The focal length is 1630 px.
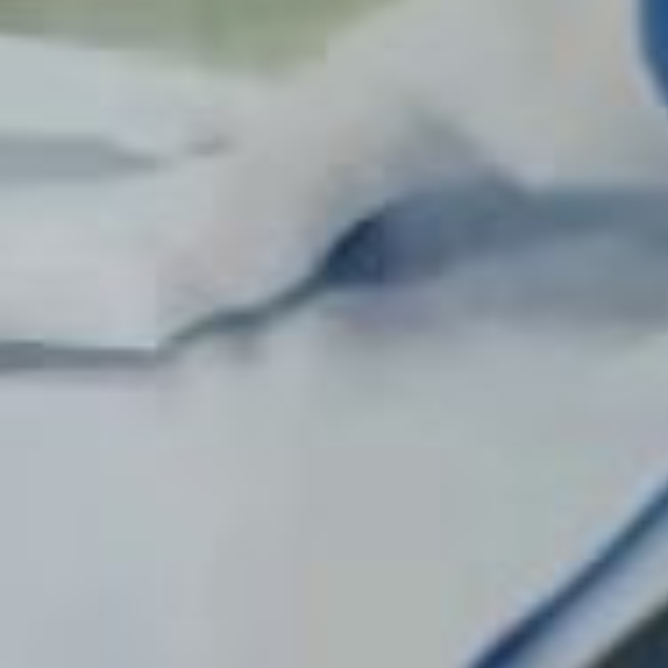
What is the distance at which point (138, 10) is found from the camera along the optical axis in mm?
366

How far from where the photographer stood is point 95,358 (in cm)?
36.7

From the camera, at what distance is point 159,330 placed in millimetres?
359

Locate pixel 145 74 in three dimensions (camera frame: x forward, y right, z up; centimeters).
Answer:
(36.7, -4.1, 5.6)

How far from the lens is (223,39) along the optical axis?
35.7 centimetres

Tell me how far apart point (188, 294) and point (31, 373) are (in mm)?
46

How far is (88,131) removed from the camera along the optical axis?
1.221ft

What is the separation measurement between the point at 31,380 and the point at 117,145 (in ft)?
0.19

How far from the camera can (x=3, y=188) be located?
0.38 meters

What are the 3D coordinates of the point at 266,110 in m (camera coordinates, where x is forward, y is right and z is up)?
(0.349, -0.014, 0.046)

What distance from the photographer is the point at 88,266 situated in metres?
0.37

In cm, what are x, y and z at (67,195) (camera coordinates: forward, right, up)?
(37.3, -6.0, 3.1)

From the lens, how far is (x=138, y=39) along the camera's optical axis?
14.45 inches

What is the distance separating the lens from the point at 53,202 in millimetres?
374
